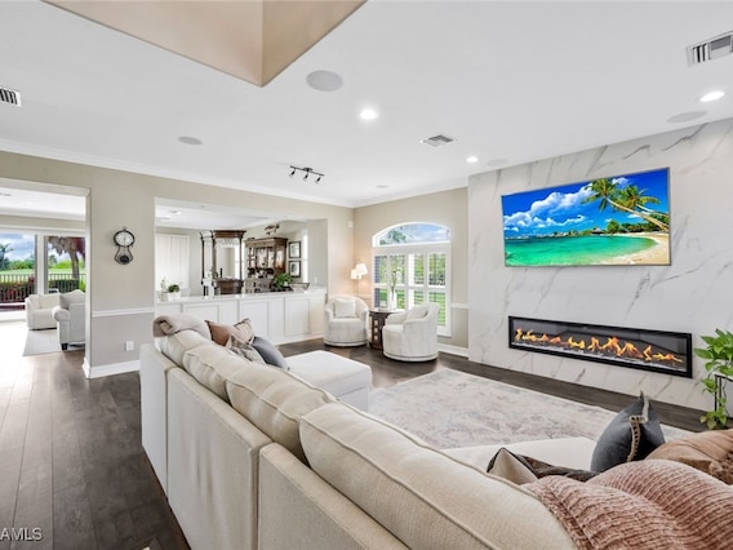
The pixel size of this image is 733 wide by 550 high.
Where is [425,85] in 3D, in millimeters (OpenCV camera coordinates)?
(447, -1435, 2572)

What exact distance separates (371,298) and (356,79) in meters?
4.74

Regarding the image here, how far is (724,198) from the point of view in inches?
126

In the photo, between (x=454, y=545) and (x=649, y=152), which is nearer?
(x=454, y=545)

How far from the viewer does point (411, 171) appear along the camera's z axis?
15.9 feet

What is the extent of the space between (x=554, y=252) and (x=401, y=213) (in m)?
2.80

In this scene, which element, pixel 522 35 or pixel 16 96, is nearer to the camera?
pixel 522 35

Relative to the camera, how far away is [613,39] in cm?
208

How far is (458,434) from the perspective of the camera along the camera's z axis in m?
2.77

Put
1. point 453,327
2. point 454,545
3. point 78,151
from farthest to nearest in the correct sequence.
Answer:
point 453,327 > point 78,151 > point 454,545

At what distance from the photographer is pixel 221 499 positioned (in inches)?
48.6

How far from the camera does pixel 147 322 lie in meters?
4.61

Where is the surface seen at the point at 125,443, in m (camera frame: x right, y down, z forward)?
(-1.85, 1.30, 2.61)

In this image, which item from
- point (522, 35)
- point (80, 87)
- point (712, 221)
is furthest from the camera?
point (712, 221)

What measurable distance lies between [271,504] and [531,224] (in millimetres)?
4373

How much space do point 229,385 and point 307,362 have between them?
165 centimetres

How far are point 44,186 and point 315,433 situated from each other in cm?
503

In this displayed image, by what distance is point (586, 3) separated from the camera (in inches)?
71.0

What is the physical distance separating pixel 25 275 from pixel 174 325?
418 inches

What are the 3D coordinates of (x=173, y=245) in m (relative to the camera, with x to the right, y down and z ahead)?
(-5.89, -0.89, 10.36)

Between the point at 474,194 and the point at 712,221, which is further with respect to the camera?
the point at 474,194

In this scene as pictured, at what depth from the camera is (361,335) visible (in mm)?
6012

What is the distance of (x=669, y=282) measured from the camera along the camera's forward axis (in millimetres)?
3475
